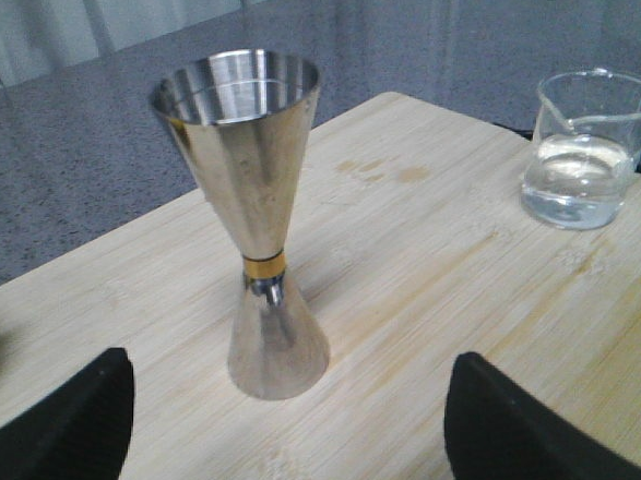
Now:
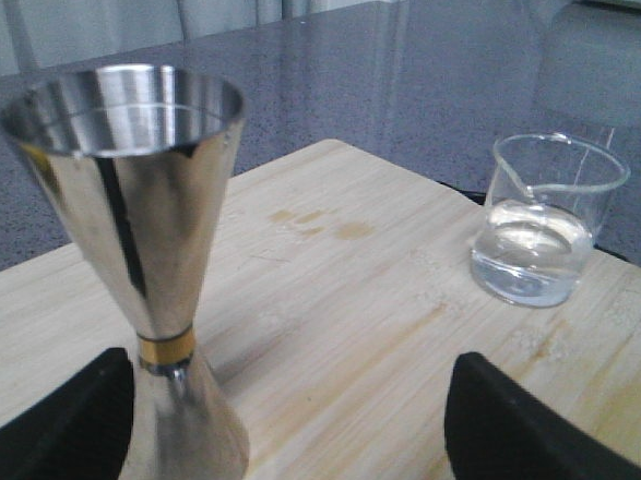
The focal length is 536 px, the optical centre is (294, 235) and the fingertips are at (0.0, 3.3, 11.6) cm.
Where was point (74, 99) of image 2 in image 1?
[195, 81]
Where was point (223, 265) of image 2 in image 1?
[298, 212]
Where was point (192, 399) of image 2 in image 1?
[285, 307]
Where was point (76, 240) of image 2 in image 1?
[202, 186]
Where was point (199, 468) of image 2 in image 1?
[292, 361]
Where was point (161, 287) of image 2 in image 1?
[262, 218]
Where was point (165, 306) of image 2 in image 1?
[264, 233]
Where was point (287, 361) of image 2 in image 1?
[357, 285]
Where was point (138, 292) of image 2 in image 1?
[245, 223]
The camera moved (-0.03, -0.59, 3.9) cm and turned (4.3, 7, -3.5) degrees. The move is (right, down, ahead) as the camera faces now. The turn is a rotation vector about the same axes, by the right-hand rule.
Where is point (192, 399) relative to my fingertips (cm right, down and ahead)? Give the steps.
Same point in image 1: (285, 307)
Lens distortion: small
Without the rotation = (285, 307) rotated by (-4.3, -7, 3.5) degrees = (213, 347)
Disparity in y = 347 - 399 = -52 px
Pixels from centre = 347 - 235 = 112 px
Depth = (focal length × move down - pixels from centre × move ahead) / disparity = (536 × (-0.59) - 112 × 3.9) / (-52) = (-316.24 - 436.8) / (-52) = -753.04 / (-52) = 14.5 cm
Right of the camera = (x - centre x) × depth / focal length = (192 - 294) × 14.5 / 536 = -2.8 cm
Down from the camera = (y - centre y) × depth / focal length = (399 - 235) × 14.5 / 536 = 4.4 cm
From the fingertips = (right, down, depth) - fingertips = (-2.8, 4.4, 14.5) - (0.0, 3.3, 11.6) = (-2.8, 1.1, 2.9) cm
Between the fingers? no
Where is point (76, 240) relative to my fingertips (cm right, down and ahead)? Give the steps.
Same point in image 1: (202, 186)
Lens distortion: small
Without the rotation = (202, 186) rotated by (-4.3, -7, 3.5) degrees = (135, 218)
Disparity in x = 135 - 76 = 59 px
Pixels from centre = 135 - 294 = -159 px
Depth = (focal length × move right - pixels from centre × move ahead) / disparity = (536 × (-0.03) - (-159) × 3.9) / 59 = (-16.08 - (-620.1)) / 59 = 604.02 / 59 = 10.2 cm
Right of the camera = (x - centre x) × depth / focal length = (76 - 294) × 10.2 / 536 = -4.1 cm
Down from the camera = (y - centre y) × depth / focal length = (240 - 235) × 10.2 / 536 = 0.1 cm
From the fingertips = (right, down, depth) - fingertips = (-4.1, 0.1, 10.2) - (0.0, 3.3, 11.6) = (-4.1, -3.2, -1.4) cm
Between the fingers? no
